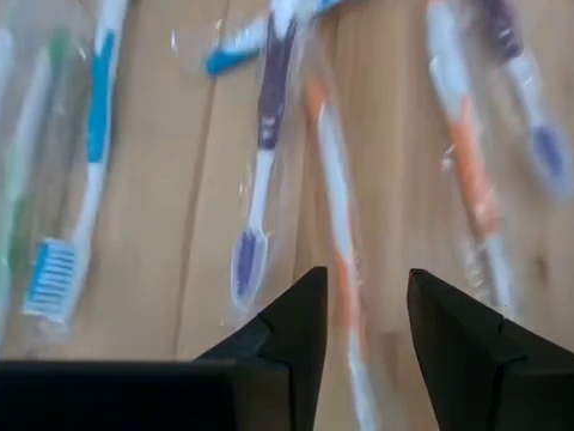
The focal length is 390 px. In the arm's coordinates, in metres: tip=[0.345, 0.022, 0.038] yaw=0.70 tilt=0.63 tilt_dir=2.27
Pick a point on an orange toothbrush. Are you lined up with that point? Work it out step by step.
Orange toothbrush: pixel (335, 204)
Spot straight below the gripper: (359, 296)
Offset right in the picture ≈ -0.010 m
Offset up in the picture ≈ 0.037 m
Picture right, in the arm's axes = (cos(yaw), sin(yaw)) = (cos(0.70), sin(0.70)) = (0.765, 0.644)
Picture up, in the arm's axes = (-sin(yaw), cos(yaw)) = (-0.644, 0.765)
Move = offset right × picture right + offset up × picture up = -0.010 × (0.765, 0.644) + 0.037 × (-0.644, 0.765) = (-0.031, 0.022) m
Target = tip + move = (0.345, 0.022) + (-0.031, 0.022) = (0.314, 0.044) m
Length of the move = √((-0.031)² + 0.022²) = 0.038 m
Lined up (within 0.02 m)? 0.038 ≥ 0.02, so no
